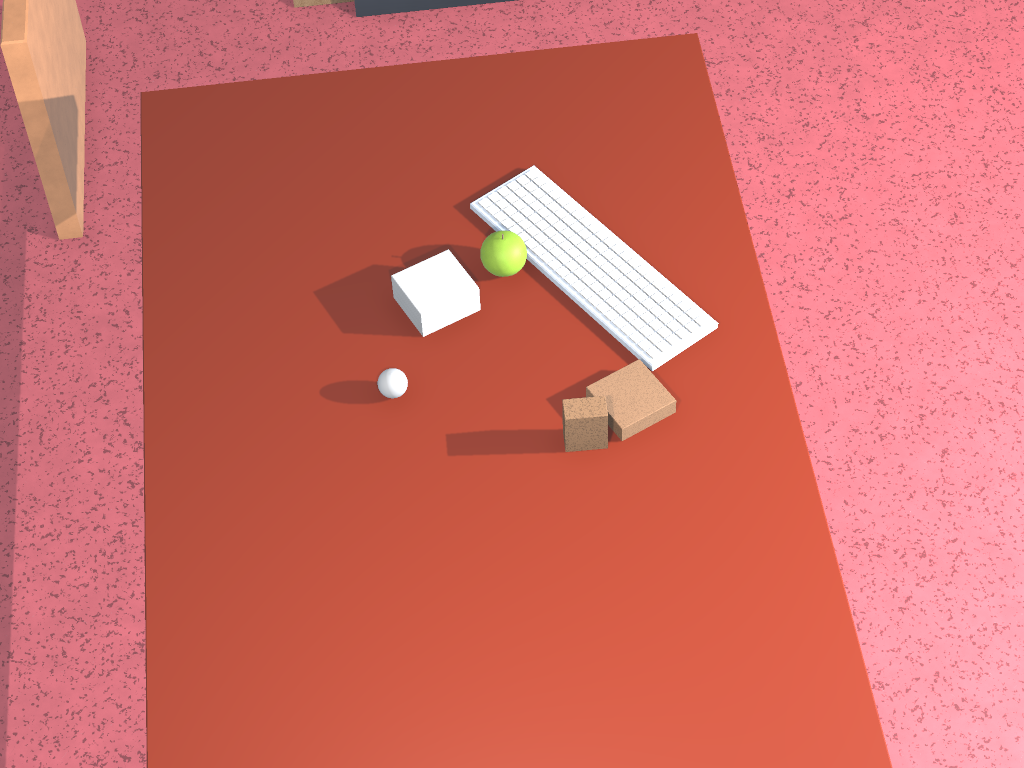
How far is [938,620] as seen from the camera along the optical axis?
3.726m

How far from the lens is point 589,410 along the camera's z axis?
2.852 meters

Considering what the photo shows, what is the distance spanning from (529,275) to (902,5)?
2017 millimetres

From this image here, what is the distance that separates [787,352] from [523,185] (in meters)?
1.092

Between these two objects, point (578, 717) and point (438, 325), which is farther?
point (438, 325)

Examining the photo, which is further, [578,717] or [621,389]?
[621,389]

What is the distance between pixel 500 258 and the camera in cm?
306.9

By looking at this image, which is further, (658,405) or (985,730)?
(985,730)

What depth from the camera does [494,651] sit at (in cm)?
270.3

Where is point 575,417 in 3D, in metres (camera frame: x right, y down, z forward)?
(0.089, 0.047, 2.845)

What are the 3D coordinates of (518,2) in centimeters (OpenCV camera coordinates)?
(1.5, -90.5, 482.7)

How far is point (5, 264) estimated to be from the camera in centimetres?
435.4

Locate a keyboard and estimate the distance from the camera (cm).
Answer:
(596, 268), 310.3 cm

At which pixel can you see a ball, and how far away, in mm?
(392, 383), 2943 mm

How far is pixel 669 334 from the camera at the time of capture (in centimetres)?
301.5

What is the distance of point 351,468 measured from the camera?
289.9cm

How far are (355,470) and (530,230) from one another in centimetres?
50.9

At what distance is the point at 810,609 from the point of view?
8.948ft

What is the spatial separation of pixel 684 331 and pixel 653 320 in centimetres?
5.0
